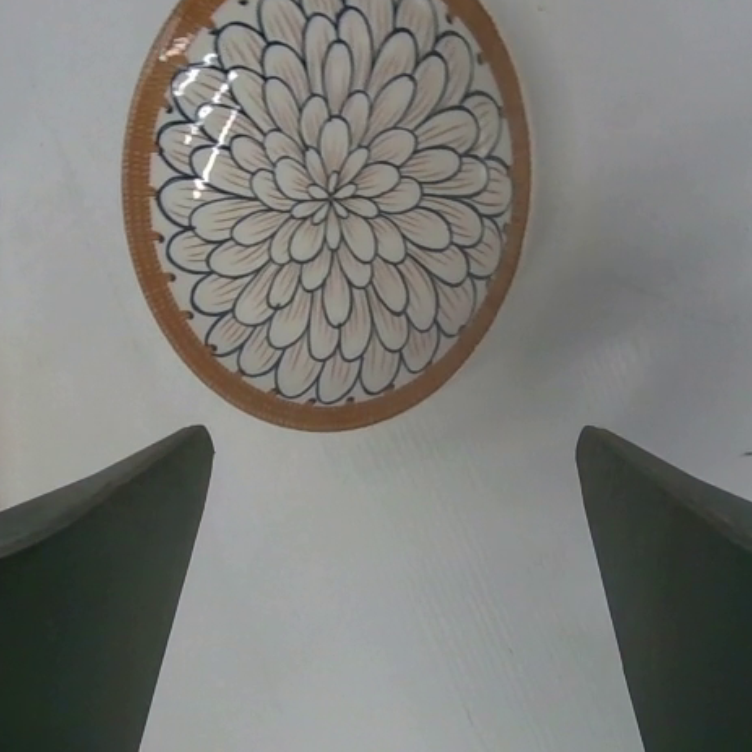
Question: Should the end effector go left or right so it's aligned with the plate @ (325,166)?
Answer: left

Question: If the end effector travels 10 inches straight along where it's pointed, does it stop short of the plate?
Answer: nope

